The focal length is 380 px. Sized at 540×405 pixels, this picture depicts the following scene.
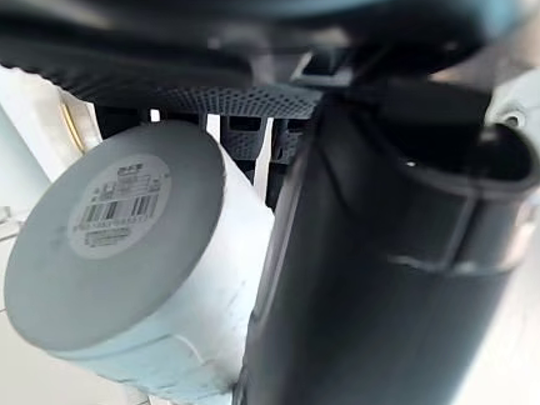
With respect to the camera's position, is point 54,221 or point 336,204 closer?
point 336,204

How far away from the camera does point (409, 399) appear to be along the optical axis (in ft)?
0.200

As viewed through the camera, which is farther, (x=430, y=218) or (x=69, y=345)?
(x=69, y=345)

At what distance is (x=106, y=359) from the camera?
84 millimetres

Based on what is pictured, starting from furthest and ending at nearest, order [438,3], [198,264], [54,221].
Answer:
1. [54,221]
2. [198,264]
3. [438,3]

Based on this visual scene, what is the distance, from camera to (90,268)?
9.2 cm

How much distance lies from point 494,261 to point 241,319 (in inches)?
2.42

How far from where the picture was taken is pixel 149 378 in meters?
0.091

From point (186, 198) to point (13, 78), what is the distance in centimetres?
75.5

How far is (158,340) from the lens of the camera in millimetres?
83

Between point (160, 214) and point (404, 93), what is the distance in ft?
0.205

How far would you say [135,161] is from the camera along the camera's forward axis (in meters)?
0.105

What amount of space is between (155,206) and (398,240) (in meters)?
0.063

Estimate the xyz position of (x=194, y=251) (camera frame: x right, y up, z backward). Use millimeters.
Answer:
(-17, -11, -82)

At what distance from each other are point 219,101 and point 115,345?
0.062 metres

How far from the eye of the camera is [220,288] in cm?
8.7

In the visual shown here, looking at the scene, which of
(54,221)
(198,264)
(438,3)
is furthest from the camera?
(54,221)

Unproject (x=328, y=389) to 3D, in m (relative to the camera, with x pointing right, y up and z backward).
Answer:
(0.009, -0.031, -0.063)

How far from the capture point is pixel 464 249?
50 mm

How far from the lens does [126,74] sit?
0.196 feet

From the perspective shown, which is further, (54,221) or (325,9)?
(54,221)

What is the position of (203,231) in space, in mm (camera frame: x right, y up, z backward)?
(-15, -6, -84)
